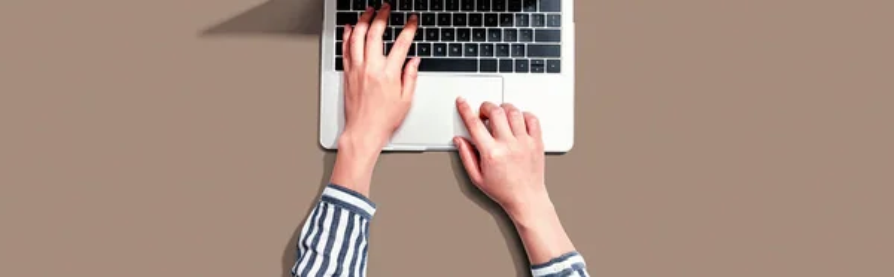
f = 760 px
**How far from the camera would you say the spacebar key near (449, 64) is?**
Close to 926 millimeters.

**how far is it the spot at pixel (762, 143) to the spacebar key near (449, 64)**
About 409 millimeters, straight-line.

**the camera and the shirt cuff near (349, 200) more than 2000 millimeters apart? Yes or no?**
No

